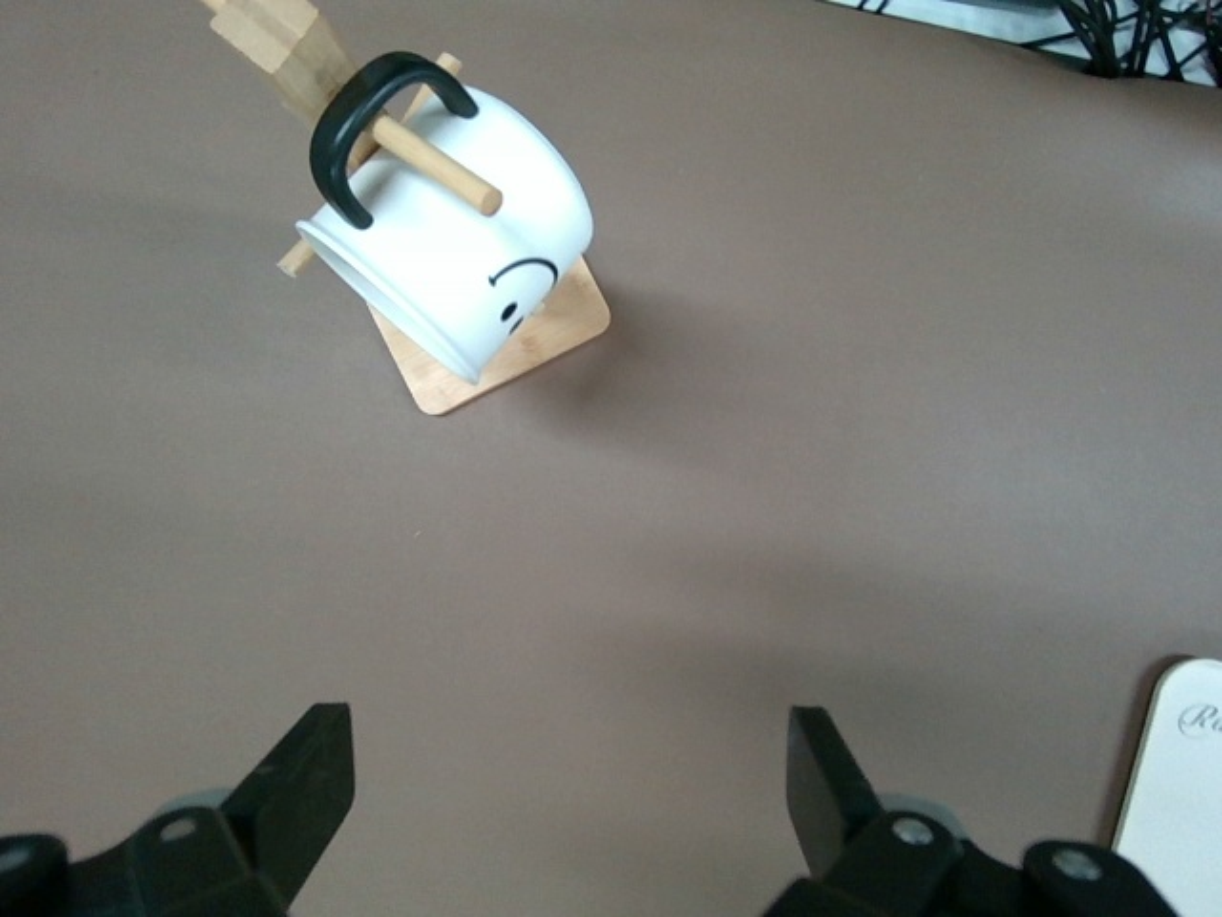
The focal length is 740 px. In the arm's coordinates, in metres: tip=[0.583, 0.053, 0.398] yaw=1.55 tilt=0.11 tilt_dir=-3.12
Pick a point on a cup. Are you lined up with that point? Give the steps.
Cup: at (459, 247)
Where the gripper would land: (608, 559)
Gap right in the image ≈ -0.045 m
Gap up in the image ≈ 0.145 m
Image right, in the arm's axes = (cos(yaw), sin(yaw)) = (cos(1.55), sin(1.55)) = (0.021, 1.000)
Image up, in the arm's axes = (-sin(yaw), cos(yaw)) = (-1.000, 0.021)
Move = gap right · image right + gap up · image up = -0.045 · (0.021, 1.000) + 0.145 · (-1.000, 0.021) = (-0.146, -0.042) m
Goal = tip + move = (0.583, 0.053) + (-0.146, -0.042) = (0.437, 0.011) m
Length of the move = √((-0.146)² + (-0.042)²) = 0.152 m
Lined up (within 0.02 m)? 0.152 ≥ 0.02, so no
